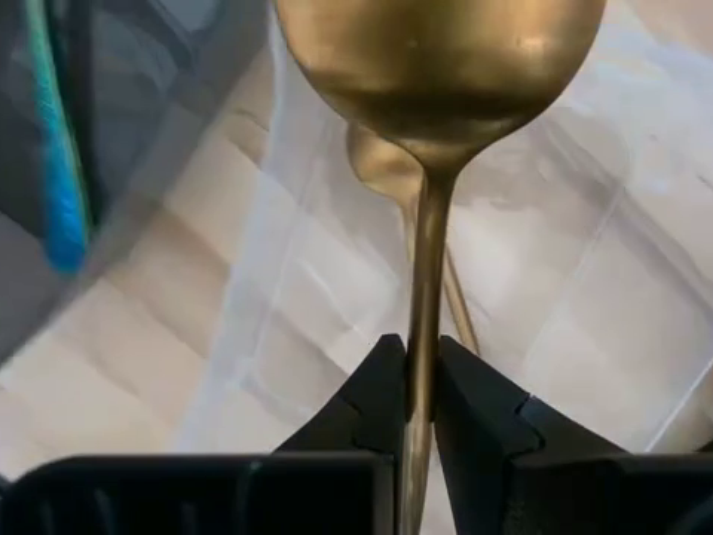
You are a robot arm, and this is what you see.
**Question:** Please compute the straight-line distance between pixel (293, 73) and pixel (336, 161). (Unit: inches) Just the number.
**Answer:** 1.5

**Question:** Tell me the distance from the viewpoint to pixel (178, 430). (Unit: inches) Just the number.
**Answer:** 10.0

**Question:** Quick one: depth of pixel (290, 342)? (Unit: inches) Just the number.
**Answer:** 9.0

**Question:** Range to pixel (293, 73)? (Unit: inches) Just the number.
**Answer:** 7.4

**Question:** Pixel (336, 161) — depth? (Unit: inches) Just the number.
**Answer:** 7.8

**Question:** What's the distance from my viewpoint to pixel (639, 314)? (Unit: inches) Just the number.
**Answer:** 8.0

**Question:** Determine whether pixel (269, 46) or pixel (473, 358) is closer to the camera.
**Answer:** pixel (473, 358)

